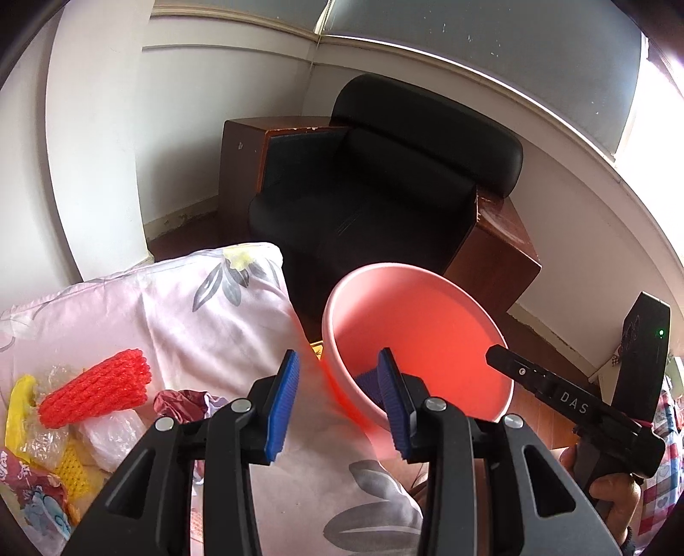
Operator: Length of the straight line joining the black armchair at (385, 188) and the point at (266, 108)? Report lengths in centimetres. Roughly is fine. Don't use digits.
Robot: Seventy-seven centimetres.
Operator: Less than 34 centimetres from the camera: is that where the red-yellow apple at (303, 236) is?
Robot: Not found.
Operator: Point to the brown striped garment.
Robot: Not found.
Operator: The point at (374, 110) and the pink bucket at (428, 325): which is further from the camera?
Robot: The point at (374, 110).
